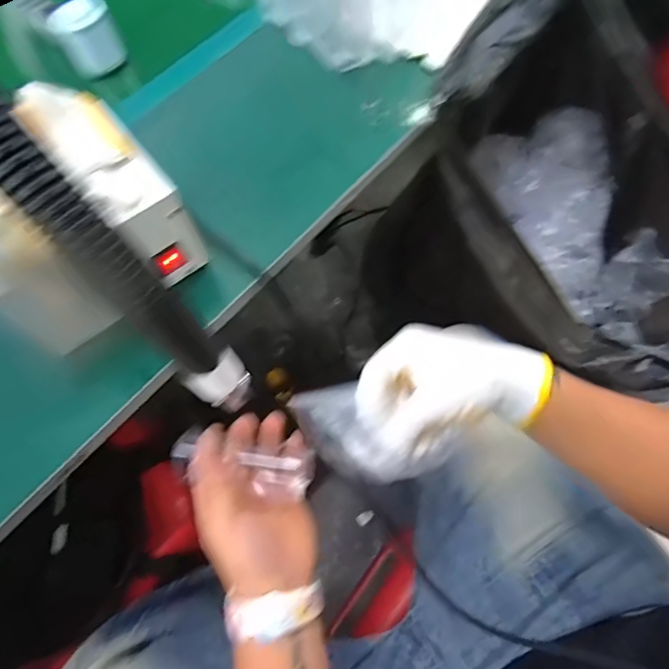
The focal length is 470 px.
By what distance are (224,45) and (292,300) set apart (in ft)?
2.147

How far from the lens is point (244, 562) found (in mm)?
328

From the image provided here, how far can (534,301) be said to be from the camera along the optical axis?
58.8cm

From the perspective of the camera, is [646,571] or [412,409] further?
[646,571]

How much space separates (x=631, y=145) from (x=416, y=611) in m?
0.751

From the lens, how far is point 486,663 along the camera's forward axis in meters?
0.389

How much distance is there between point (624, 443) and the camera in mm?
382

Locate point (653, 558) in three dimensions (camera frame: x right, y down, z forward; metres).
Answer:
(0.313, 0.220, 0.449)

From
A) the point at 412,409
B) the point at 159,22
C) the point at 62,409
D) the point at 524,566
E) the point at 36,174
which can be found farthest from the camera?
the point at 159,22

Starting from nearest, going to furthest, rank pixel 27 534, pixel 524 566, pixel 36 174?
pixel 36 174 → pixel 524 566 → pixel 27 534

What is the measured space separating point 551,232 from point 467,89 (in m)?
0.263

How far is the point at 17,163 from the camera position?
0.182m

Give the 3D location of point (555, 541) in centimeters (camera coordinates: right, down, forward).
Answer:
(21.2, 19.9, 44.1)

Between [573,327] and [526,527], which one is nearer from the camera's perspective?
[526,527]

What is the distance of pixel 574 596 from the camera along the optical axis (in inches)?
16.28

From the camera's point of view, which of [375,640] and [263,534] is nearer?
[263,534]

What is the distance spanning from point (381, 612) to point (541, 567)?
0.301 metres

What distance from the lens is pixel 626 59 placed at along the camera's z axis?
636 millimetres

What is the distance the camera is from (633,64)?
63.4cm

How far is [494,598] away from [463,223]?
404 millimetres

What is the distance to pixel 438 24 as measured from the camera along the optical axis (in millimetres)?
860

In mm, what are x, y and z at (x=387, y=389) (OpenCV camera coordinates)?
(43, 45, 380)
